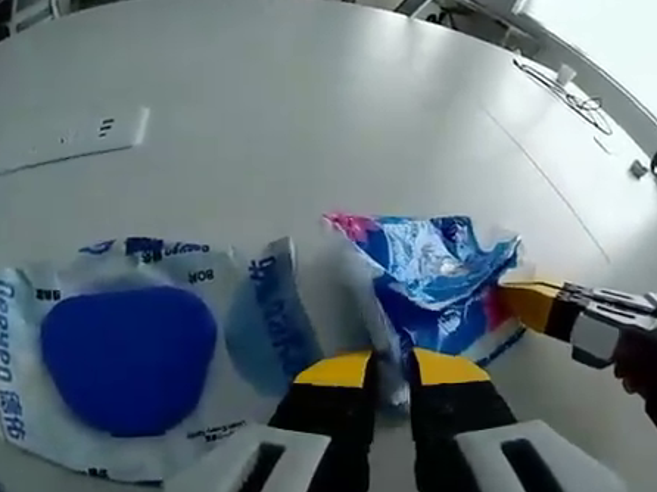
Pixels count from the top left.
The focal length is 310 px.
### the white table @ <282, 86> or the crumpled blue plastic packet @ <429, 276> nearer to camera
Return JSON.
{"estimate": "crumpled blue plastic packet"}

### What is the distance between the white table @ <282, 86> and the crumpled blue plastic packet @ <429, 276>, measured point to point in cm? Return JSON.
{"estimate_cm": 26.9}

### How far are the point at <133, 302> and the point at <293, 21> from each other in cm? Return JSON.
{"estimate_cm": 54.6}

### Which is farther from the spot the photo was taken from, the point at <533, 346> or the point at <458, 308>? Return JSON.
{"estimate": "point at <533, 346>"}

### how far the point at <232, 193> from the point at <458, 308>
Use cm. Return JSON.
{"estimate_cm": 16.8}

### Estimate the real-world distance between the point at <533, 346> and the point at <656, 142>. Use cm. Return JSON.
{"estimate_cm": 192.7}

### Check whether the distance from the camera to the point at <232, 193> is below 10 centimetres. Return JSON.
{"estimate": false}

